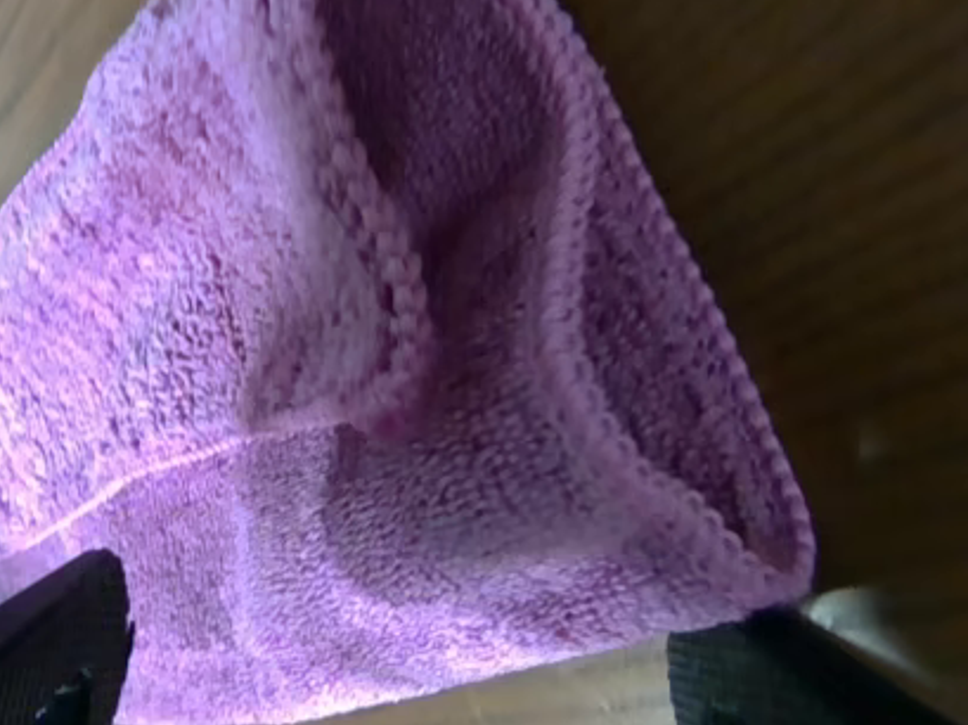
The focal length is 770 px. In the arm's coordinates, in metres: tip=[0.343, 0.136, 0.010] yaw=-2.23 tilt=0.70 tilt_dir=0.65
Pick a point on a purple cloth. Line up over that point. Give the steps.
Purple cloth: at (323, 361)
Where the gripper would land: (444, 579)
Gap right in the image ≈ -0.022 m
Gap up in the image ≈ 0.026 m
Image right, in the arm's axes = (cos(yaw), sin(yaw)) = (cos(-2.23), sin(-2.23)) = (-0.612, -0.790)
Image up, in the arm's axes = (-sin(yaw), cos(yaw)) = (0.790, -0.612)
Move = gap right × image right + gap up × image up = -0.022 × (-0.612, -0.790) + 0.026 × (0.790, -0.612) = (0.034, 0.001) m
Goal = tip + move = (0.343, 0.136) + (0.034, 0.001) = (0.377, 0.137) m
Distance to move = √(0.034² + 0.001²) = 0.034 m
Lined up already (within 0.02 m)? 0.034 ≥ 0.02, so no
